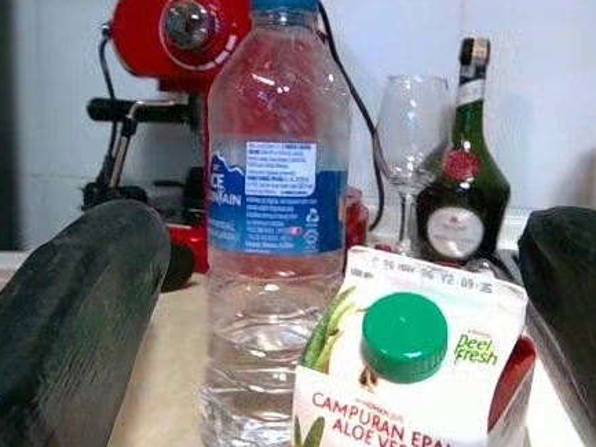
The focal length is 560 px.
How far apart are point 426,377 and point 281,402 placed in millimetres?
76

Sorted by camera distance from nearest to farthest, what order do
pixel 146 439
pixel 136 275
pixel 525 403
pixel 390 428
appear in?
1. pixel 136 275
2. pixel 390 428
3. pixel 525 403
4. pixel 146 439

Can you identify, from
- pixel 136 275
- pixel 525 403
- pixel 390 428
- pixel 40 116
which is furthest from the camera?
pixel 40 116

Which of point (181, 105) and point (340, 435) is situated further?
point (181, 105)

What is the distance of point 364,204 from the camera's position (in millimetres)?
651

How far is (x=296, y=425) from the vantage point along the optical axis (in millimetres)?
183

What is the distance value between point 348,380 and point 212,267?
8.5 centimetres

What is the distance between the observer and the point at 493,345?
0.556ft

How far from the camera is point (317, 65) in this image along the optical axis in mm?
222

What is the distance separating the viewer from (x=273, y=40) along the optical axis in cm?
22.3

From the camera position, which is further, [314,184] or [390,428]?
[314,184]

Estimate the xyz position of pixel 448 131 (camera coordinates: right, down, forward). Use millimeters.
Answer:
(152, -94, 555)

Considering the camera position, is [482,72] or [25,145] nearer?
[482,72]

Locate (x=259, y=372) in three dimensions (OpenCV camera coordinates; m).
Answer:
(-0.015, 0.059, 0.227)

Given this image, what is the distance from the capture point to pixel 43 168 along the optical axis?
30.36 inches

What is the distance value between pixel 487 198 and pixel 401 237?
0.097 meters

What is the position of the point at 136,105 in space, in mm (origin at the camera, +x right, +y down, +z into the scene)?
(-165, -122, 561)

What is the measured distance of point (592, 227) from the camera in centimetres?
8.2

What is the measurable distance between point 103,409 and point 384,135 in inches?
19.88

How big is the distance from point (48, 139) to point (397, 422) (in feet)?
2.399

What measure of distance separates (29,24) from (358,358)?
2.575 ft

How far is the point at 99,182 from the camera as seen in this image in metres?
0.583

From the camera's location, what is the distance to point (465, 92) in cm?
56.0
